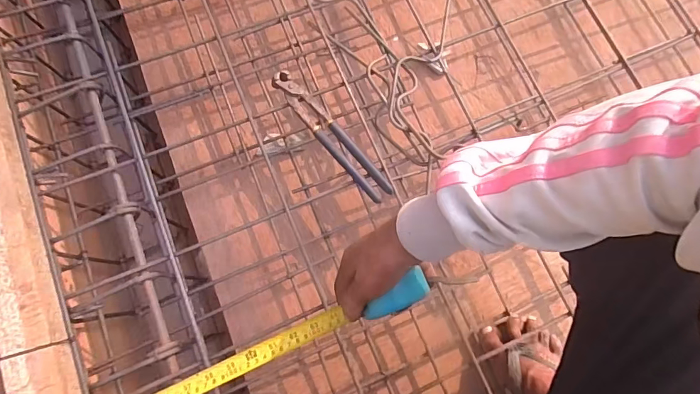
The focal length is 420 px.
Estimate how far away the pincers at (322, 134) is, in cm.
62.8
